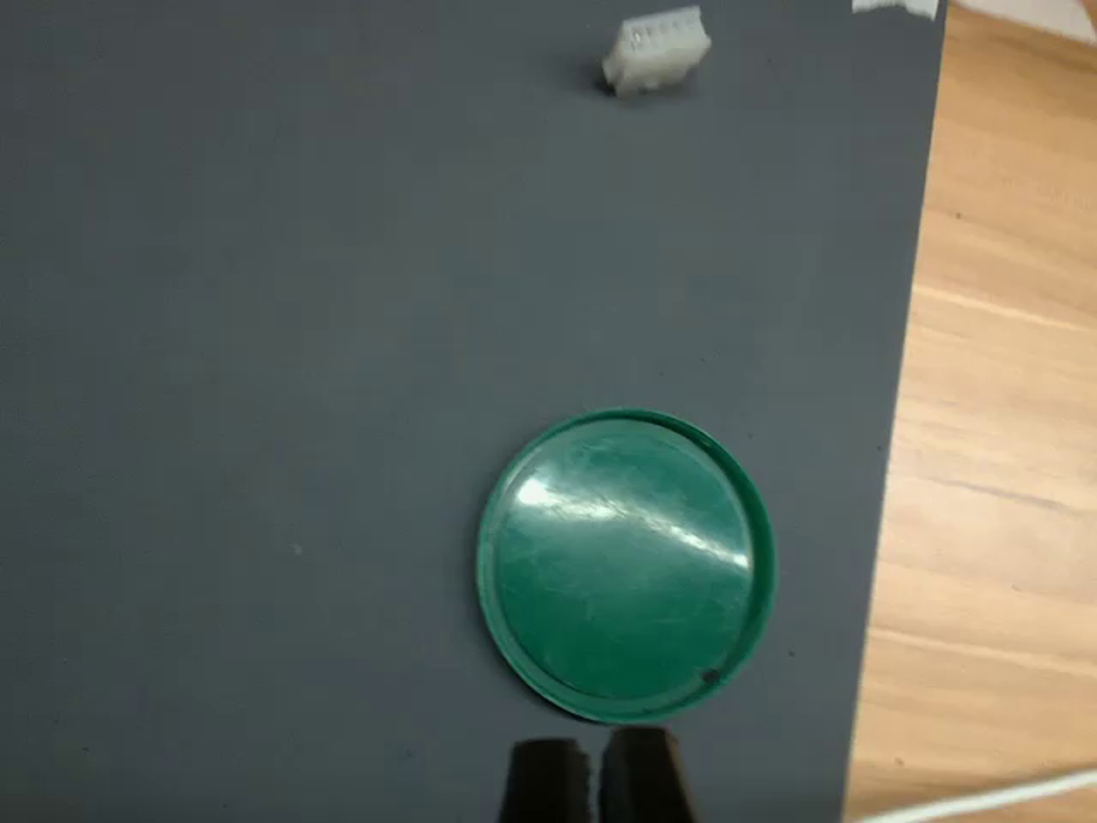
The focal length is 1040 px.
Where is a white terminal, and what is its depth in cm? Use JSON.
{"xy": [657, 50], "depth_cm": 30.4}
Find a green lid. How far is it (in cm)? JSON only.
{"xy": [624, 561], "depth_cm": 29.8}
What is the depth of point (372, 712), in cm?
27.9
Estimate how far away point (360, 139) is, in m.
0.306
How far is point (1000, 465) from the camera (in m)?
0.330
